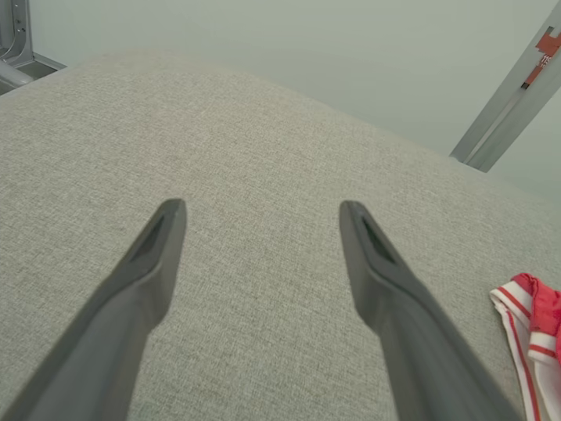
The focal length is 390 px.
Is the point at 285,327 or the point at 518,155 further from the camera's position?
the point at 518,155

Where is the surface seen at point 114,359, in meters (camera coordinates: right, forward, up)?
(-0.029, 0.066, -0.026)

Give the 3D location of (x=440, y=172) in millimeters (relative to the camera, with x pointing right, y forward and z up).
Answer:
(162, 399, 39)

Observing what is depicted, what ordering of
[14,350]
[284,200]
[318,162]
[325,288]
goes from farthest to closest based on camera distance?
[318,162] → [284,200] → [325,288] → [14,350]

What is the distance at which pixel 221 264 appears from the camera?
226 millimetres

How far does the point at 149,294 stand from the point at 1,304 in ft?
0.480

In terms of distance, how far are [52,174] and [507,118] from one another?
72.2 centimetres

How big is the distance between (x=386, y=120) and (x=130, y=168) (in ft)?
1.943

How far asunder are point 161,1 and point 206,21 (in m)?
0.100

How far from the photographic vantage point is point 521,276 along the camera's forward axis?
269 millimetres

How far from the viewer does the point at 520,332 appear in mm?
252

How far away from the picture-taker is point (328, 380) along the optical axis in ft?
0.653

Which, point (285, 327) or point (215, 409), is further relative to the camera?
point (285, 327)

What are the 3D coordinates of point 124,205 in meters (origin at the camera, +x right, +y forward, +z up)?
(-0.100, 0.235, 0.003)

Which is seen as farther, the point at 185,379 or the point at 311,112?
the point at 311,112

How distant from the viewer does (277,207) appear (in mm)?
274

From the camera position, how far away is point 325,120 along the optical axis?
410mm

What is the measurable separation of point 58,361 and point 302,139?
313 millimetres

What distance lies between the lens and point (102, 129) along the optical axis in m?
0.283

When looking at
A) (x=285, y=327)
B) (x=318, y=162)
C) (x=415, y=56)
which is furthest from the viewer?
(x=415, y=56)

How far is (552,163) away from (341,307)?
670mm

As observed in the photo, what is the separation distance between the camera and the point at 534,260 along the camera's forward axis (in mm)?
326

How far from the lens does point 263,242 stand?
0.247m
